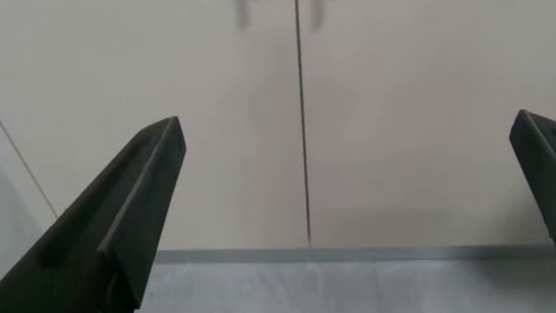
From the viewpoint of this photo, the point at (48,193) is 25.4 inches away.
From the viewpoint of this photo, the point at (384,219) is 25.7 inches away.
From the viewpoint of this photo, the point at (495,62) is 18.6 inches away.
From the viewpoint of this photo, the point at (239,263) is 31.6 inches away.
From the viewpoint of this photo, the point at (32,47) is 19.6 inches away.
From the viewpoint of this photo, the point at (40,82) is 20.8 inches away.
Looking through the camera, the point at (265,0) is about 17.5 inches away.
